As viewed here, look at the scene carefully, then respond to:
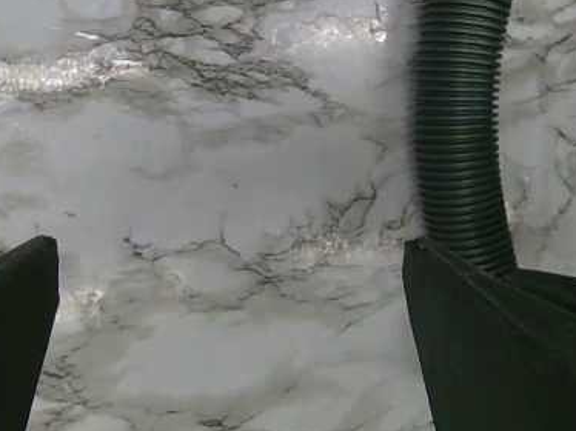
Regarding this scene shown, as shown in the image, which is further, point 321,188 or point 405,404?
point 405,404

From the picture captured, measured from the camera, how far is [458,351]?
0.11 meters

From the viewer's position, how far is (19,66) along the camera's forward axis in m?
0.30

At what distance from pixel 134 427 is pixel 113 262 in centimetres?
9.9

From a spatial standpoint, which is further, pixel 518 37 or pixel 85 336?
pixel 518 37

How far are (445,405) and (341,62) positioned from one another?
255 mm

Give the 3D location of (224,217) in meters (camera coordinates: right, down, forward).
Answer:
(-0.036, 0.001, 0.342)

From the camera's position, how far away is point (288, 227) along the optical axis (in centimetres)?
35.4

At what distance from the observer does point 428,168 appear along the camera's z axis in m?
0.34

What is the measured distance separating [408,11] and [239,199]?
0.484 feet

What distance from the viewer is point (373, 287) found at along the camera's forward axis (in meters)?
0.38

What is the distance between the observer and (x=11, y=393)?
119mm

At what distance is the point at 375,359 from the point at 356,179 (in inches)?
4.52

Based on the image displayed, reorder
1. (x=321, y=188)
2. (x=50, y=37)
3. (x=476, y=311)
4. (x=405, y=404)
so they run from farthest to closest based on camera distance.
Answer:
1. (x=405, y=404)
2. (x=321, y=188)
3. (x=50, y=37)
4. (x=476, y=311)

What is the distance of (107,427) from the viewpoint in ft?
1.14

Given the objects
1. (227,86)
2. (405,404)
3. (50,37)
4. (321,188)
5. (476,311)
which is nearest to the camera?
(476,311)

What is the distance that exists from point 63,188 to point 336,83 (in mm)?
162

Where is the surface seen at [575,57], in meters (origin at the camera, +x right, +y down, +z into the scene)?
(0.182, -0.100, 0.383)

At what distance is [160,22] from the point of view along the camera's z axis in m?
0.31

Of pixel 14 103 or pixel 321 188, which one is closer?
pixel 14 103

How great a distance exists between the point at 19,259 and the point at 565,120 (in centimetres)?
36.2

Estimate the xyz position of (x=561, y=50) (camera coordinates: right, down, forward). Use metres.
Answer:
(0.172, -0.104, 0.380)

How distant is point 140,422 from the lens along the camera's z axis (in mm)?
353
